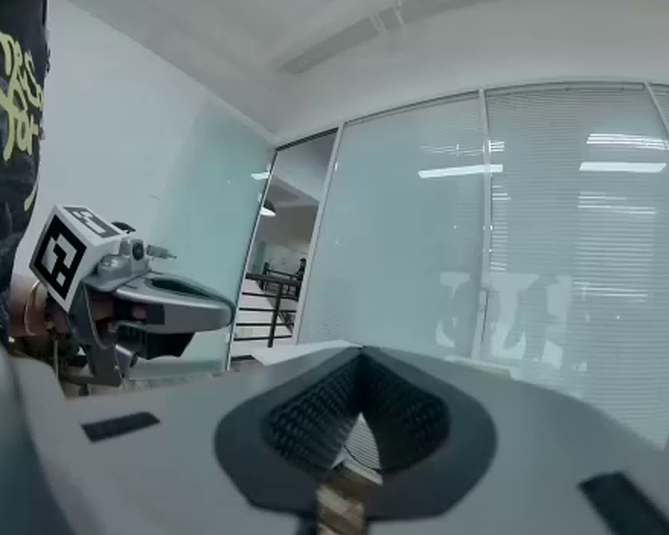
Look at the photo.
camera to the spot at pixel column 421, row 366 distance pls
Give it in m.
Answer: 0.086 meters.
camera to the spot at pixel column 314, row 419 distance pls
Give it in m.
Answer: 0.079 meters.
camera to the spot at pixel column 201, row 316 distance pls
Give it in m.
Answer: 0.144 meters.
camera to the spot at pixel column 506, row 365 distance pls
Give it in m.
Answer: 0.775 meters.
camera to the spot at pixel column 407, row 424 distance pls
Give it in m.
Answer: 0.075 meters.
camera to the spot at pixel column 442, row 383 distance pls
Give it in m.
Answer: 0.071 meters.
